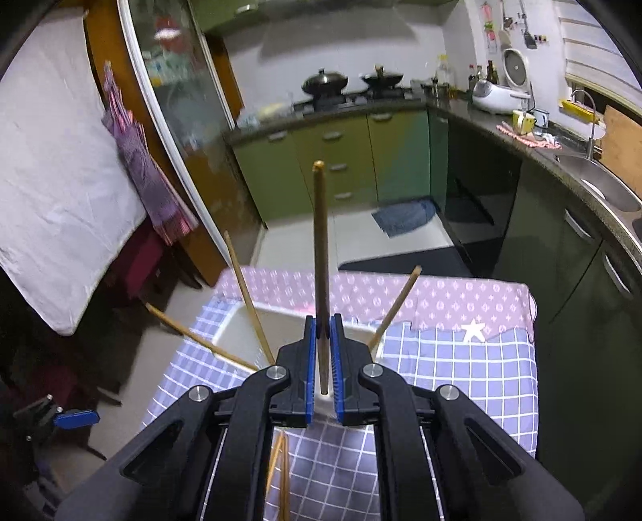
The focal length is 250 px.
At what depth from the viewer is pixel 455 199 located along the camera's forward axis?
122.8cm

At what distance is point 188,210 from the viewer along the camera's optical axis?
3.691 ft

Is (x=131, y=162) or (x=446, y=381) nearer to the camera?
(x=446, y=381)

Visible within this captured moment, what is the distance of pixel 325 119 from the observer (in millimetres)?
1299

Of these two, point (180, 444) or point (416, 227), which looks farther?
point (416, 227)

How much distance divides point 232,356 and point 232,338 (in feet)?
0.09

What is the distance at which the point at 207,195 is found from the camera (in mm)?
1175

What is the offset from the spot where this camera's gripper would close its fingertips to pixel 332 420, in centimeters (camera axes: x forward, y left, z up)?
(14.0, -1.7, -16.1)

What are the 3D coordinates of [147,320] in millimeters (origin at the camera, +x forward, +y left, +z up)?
(1512, 1291, -415)

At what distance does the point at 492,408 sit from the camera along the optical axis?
8.60 inches

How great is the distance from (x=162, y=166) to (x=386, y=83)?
1420mm

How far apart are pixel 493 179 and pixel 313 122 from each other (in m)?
1.05

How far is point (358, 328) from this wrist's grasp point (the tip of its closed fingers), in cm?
6.8

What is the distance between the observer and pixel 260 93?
5.162 ft

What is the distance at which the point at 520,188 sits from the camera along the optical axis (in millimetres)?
609

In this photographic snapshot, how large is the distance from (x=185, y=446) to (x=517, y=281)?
1061mm

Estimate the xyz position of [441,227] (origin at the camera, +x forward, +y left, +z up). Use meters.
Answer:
(1.530, -0.837, 0.258)

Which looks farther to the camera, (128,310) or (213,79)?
(128,310)

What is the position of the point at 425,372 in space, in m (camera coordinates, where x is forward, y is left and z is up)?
(0.285, -0.142, -0.143)

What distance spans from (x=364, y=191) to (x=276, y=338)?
1.58m

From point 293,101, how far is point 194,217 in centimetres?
113.3

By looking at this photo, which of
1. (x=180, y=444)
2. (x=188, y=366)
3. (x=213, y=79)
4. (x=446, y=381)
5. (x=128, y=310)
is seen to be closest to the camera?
(x=180, y=444)

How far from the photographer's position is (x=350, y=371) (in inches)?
3.22

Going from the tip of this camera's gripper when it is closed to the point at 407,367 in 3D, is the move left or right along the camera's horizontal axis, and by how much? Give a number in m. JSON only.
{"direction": "right", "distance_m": 0.118}

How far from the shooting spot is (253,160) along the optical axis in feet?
4.89

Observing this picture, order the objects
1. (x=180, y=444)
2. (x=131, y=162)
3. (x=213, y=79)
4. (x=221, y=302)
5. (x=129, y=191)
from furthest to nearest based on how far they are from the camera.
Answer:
(x=213, y=79) → (x=129, y=191) → (x=131, y=162) → (x=221, y=302) → (x=180, y=444)

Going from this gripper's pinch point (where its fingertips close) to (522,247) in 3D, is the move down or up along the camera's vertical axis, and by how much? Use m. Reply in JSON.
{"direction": "up", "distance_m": 0.099}
